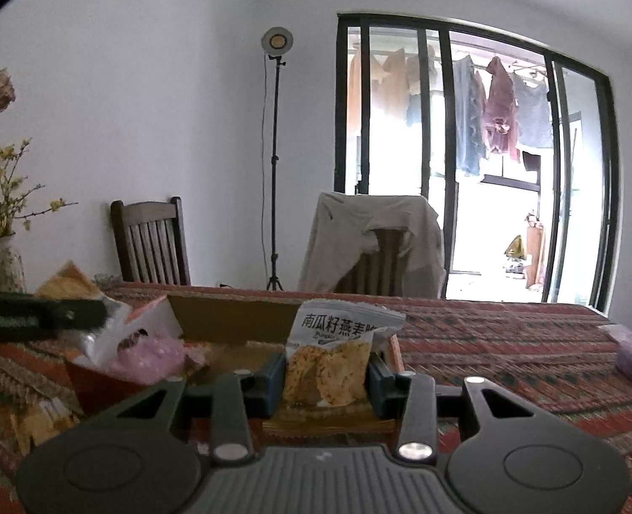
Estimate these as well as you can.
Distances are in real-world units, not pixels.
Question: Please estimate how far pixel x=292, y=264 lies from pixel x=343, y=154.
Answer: Best guess: 0.79 m.

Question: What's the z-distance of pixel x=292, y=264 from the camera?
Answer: 2.02 m or so.

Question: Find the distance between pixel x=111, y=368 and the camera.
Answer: The depth is 0.25 m.

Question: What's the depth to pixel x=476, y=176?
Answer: About 2.31 m from the camera.

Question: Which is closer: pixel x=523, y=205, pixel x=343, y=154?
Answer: Pixel x=343, y=154, I think.

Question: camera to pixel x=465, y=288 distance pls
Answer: It's 3.28 m away.

